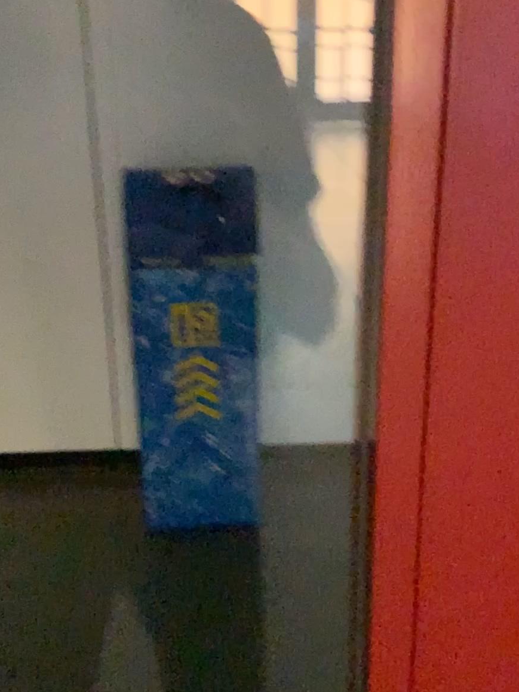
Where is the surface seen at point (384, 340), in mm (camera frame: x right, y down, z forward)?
(53, -2, 403)

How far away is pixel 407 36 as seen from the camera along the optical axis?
352 mm

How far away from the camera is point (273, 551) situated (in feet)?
9.28

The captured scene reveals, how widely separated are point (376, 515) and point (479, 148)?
0.55 ft

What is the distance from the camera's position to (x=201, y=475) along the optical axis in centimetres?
112

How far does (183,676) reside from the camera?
2.29 metres

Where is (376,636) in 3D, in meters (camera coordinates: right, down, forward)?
(0.05, 0.14, 0.44)

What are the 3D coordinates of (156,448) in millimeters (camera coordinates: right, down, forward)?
(-120, 119, 1099)

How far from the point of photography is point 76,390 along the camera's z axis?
1.05 meters

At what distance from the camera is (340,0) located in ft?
9.49

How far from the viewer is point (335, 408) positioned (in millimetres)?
3290

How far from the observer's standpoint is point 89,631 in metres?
2.46

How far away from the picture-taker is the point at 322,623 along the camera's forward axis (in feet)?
8.24
